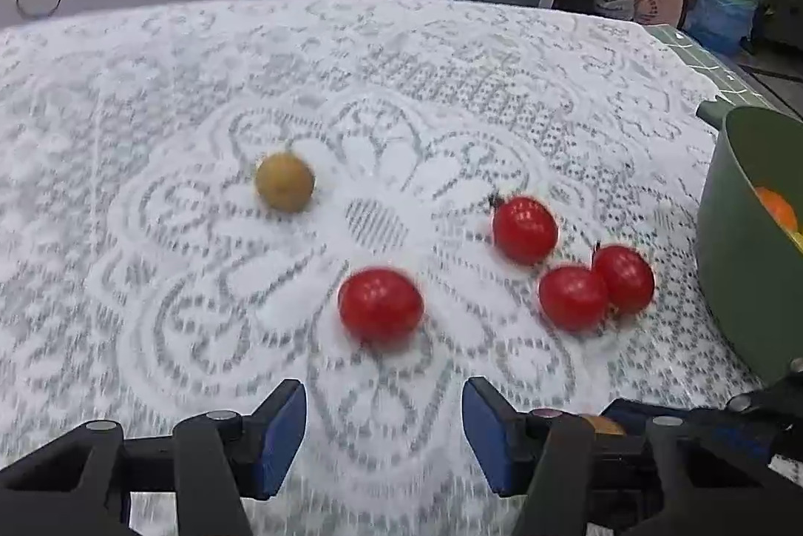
Give the 3D distance separating the red cherry tomato at (378,301) and the green bowl at (773,304). [centimetres] Roughly is fine. Reply in plain English.

17 cm or so.

Estimate the red cherry tomato at (378,301)'s real width, not how big it looks in the image. [centimetres] Roughly is fine. Reply in plain English.

Just about 3 cm.

distance camera the green bowl at (773,304)
[centimetres] Roughly is fine. Reply in plain English.

Its depth is about 19 cm.

